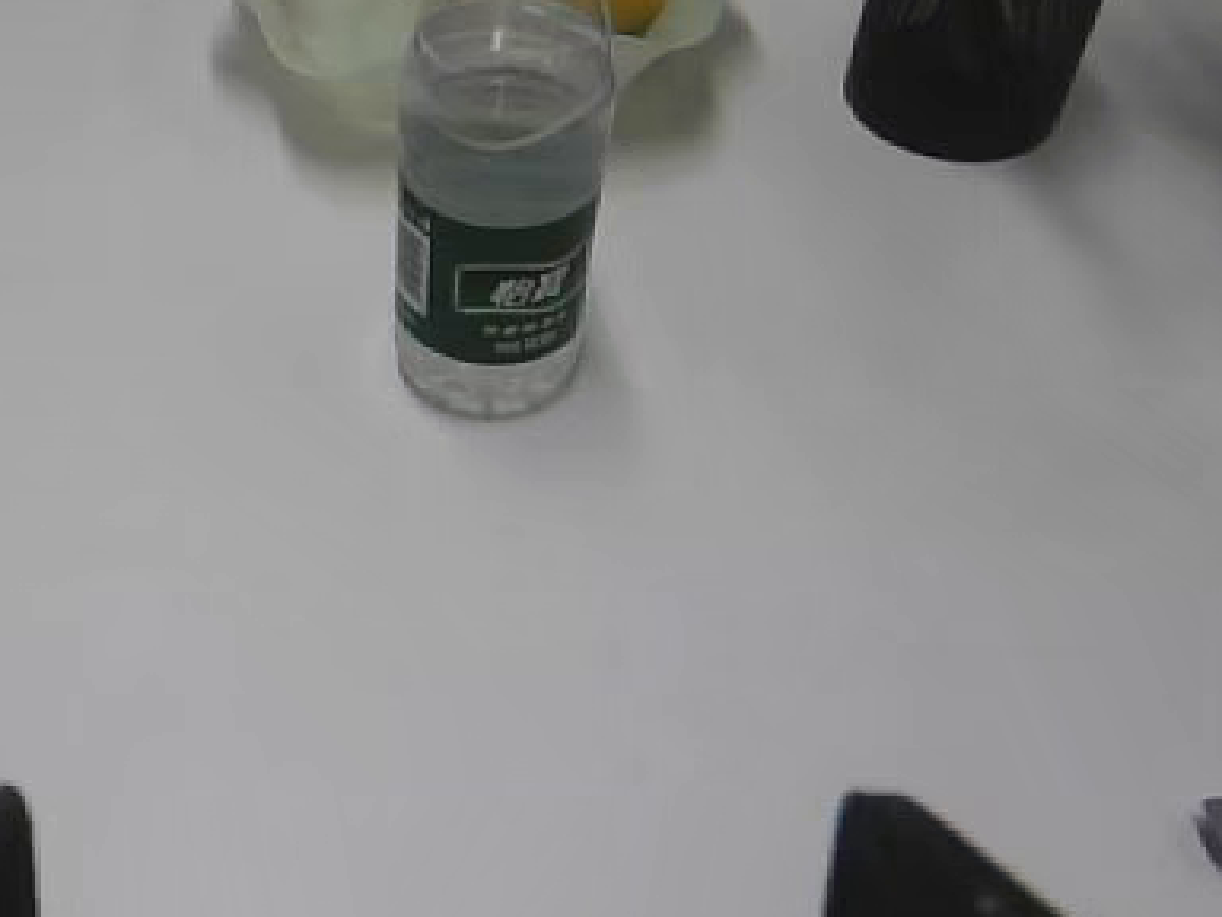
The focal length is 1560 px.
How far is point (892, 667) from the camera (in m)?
0.42
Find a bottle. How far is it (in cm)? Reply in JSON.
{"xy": [504, 109], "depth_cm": 40.4}
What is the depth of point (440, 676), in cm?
41.8
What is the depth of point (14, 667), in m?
0.42
